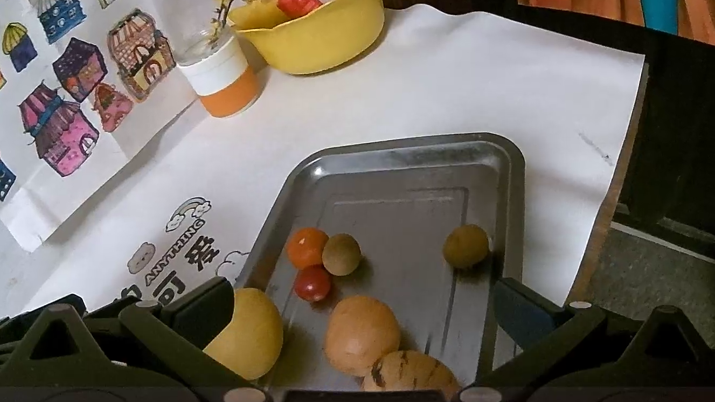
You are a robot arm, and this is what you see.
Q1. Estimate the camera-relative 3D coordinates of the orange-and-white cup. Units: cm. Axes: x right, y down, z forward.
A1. (-17.8, -14.0, 45.3)

